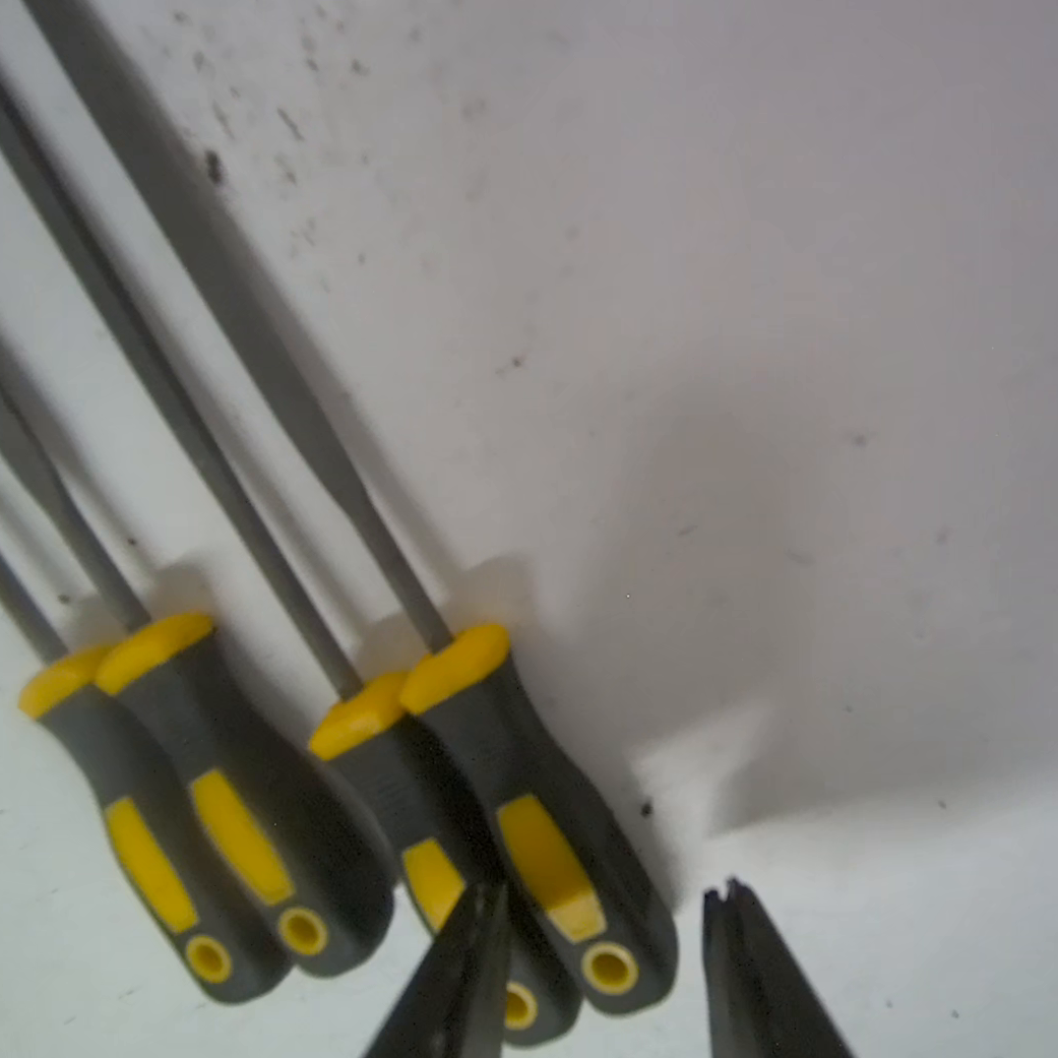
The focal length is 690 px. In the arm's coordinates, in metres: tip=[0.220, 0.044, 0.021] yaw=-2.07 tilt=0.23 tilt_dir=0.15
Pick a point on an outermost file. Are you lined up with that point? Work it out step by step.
Outermost file: pixel (541, 815)
Where the gripper would land: (594, 918)
Gap right in the picture ≈ -0.009 m
Gap up in the picture ≈ 0.014 m
Picture right, in the arm's axes = (cos(yaw), sin(yaw)) = (cos(-2.07), sin(-2.07)) = (-0.479, -0.878)
Picture up, in the arm's axes = (-sin(yaw), cos(yaw)) = (0.878, -0.479)
Move = gap right × picture right + gap up × picture up = -0.009 × (-0.479, -0.878) + 0.014 × (0.878, -0.479) = (0.017, 0.001) m
Goal = tip + move = (0.220, 0.044) + (0.017, 0.001) = (0.237, 0.045) m
Length of the move = √(0.017² + 0.001²) = 0.017 m
Lined up (within 0.02 m)? 0.017 < 0.02, so yes
